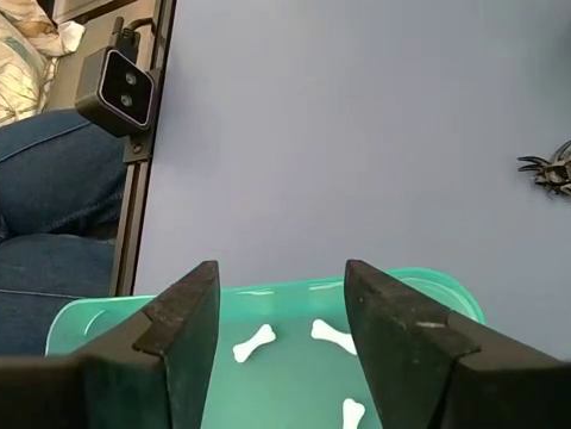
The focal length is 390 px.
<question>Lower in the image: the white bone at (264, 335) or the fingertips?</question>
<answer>In the image, the white bone at (264, 335) appears lower than the fingertips.</answer>
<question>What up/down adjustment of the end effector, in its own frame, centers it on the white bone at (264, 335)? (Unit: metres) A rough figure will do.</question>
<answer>The up/down offset of the white bone at (264, 335) from the tool axis, in gripper coordinates, is 0.08 metres down.</answer>
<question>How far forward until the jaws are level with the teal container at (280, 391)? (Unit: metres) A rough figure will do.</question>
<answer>0.06 metres in the pointing direction.</answer>
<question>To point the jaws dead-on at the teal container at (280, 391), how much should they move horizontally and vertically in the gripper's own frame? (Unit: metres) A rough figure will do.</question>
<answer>The gripper should go 0.01 metres to the right and 0.10 metres down.</answer>
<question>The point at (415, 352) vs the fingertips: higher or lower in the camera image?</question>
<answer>The point at (415, 352) is lower in the camera image.</answer>
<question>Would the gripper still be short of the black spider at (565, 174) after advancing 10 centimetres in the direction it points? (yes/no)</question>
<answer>no</answer>
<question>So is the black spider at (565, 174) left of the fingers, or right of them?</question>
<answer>Right!</answer>
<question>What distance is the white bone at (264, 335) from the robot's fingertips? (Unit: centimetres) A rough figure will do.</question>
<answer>Estimated at 11 centimetres.</answer>
